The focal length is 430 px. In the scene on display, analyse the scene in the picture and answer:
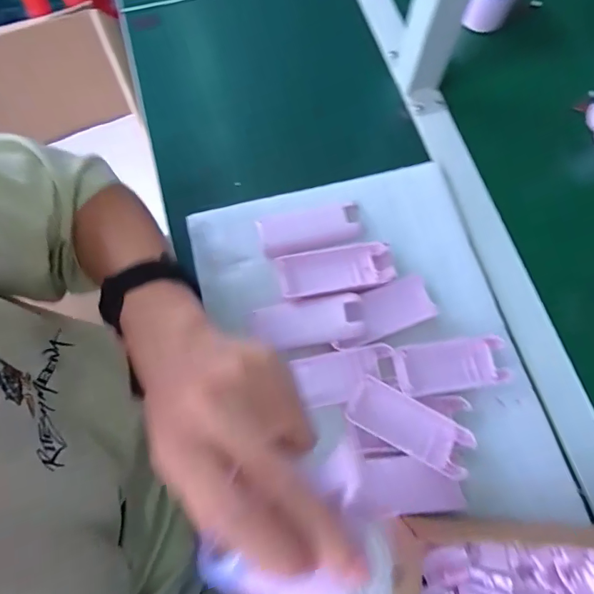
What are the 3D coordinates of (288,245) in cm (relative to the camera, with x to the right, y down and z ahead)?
(-0.8, -5.1, 42.9)

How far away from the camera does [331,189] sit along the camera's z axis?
0.450 meters

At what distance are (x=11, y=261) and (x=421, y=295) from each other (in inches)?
12.78

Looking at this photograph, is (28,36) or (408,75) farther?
(28,36)

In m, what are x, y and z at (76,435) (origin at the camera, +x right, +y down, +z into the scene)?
(-0.162, 0.101, 0.317)

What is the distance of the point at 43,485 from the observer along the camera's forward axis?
26.0cm

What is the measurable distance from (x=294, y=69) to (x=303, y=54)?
0.075ft

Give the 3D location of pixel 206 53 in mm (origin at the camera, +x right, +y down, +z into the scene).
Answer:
(-130, -350, 624)

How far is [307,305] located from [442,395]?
0.465 feet

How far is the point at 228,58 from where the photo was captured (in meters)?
0.626

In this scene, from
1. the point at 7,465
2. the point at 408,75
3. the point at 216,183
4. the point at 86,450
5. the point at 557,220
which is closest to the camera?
the point at 7,465

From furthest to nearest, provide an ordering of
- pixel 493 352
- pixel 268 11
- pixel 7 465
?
pixel 268 11, pixel 493 352, pixel 7 465

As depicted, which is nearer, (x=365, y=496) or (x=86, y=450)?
(x=86, y=450)

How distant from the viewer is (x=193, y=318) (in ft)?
0.847

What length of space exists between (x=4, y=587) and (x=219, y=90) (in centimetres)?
63.6

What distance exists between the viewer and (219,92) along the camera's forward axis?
66.1 cm

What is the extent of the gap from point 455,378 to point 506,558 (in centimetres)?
13.8

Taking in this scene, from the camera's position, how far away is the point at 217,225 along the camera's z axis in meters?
0.451

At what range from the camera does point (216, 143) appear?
70.0cm

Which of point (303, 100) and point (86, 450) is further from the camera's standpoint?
point (303, 100)

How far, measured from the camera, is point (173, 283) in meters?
0.278

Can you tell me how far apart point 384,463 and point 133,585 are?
270 millimetres

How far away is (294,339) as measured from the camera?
39.9cm
